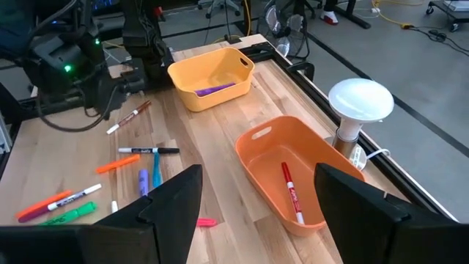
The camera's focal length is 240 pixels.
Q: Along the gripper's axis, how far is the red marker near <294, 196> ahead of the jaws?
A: approximately 26.2 centimeters
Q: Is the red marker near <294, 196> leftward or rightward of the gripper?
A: right
